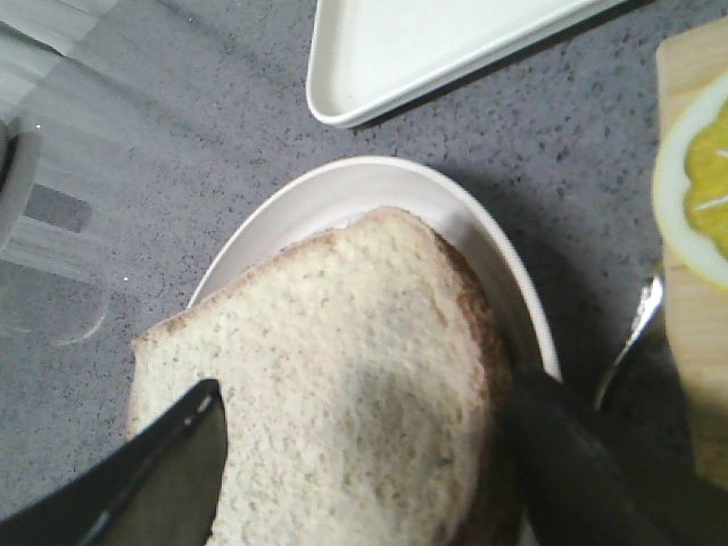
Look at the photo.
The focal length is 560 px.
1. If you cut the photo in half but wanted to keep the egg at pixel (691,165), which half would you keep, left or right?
right
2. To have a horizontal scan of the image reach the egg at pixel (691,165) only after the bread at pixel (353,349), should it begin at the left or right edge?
left
